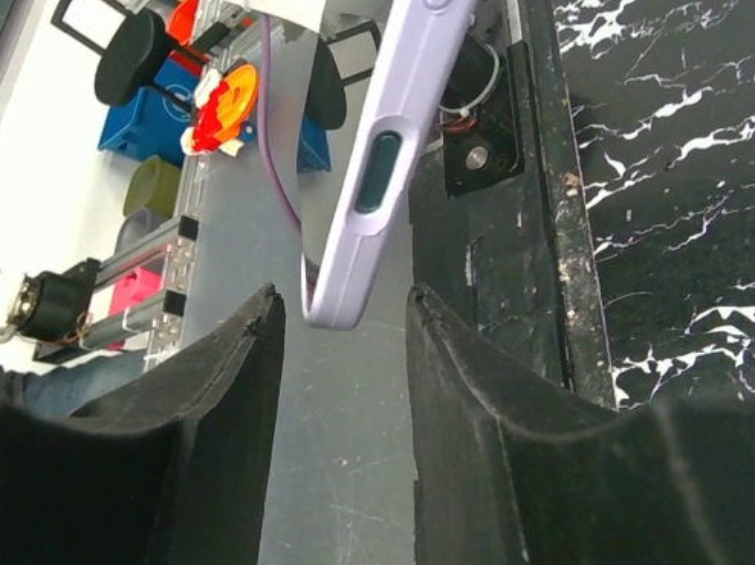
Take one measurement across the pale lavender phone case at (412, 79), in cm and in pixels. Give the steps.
Physical size ≈ 1.1 cm
Endpoints: (374, 66), (442, 90)
Size in pixels = √((442 - 374)² + (90 - 66)²) = 72 px
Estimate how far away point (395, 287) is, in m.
0.507
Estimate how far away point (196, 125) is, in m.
0.868
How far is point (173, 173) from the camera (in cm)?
237.3
